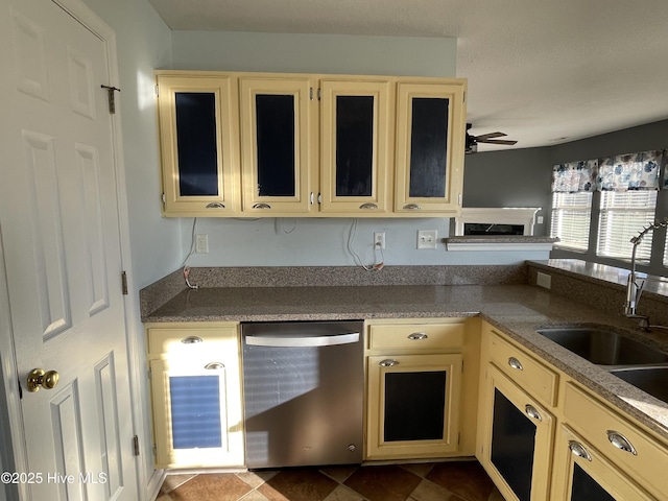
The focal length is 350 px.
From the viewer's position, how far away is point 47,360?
1.04 metres

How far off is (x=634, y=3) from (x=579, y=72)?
0.99 m

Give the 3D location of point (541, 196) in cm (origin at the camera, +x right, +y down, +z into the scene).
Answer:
(392, -102, 661)

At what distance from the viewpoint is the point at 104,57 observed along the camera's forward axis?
4.37 feet

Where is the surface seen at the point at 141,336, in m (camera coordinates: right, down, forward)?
(-0.89, 0.40, 1.62)

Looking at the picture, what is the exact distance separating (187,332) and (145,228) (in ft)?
1.75

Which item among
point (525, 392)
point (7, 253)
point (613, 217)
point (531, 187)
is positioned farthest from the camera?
point (531, 187)

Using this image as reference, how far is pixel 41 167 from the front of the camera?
3.37 ft

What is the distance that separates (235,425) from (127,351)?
2.08 feet

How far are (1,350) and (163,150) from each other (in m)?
1.19

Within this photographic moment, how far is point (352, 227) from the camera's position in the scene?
2209mm

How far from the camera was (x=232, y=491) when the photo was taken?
1739 mm

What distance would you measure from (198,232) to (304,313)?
3.08ft

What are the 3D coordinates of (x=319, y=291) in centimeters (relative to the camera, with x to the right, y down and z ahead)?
(-8, 25, 208)

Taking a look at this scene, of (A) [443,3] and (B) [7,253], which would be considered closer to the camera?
(B) [7,253]

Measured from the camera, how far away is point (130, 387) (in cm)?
154

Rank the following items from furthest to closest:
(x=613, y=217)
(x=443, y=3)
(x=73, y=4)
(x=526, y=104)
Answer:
(x=613, y=217) → (x=526, y=104) → (x=443, y=3) → (x=73, y=4)

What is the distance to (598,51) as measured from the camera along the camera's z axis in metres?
2.20

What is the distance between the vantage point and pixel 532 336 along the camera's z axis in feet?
4.56

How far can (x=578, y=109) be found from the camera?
3.67m

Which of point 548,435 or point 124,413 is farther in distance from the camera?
point 124,413

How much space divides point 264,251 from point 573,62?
95.4 inches
